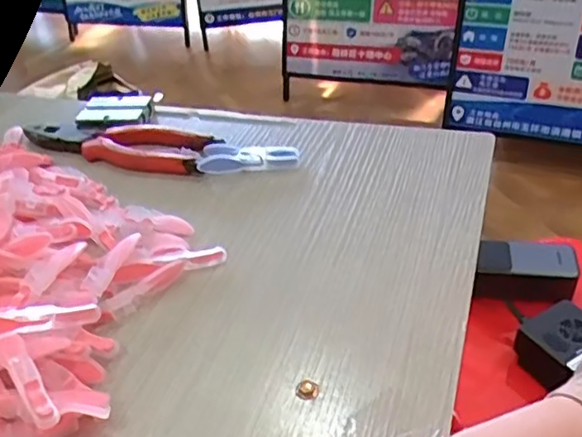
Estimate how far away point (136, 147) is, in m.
0.518
